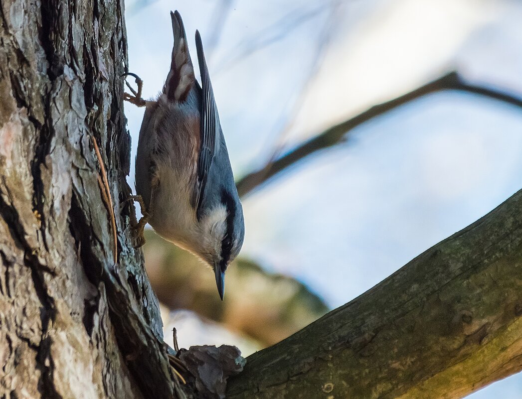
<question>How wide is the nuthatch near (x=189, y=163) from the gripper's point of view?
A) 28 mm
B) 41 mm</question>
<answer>B</answer>
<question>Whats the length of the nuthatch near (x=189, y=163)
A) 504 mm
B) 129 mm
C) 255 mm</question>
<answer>B</answer>
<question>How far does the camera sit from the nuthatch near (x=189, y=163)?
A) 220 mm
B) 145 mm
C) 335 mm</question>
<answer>C</answer>
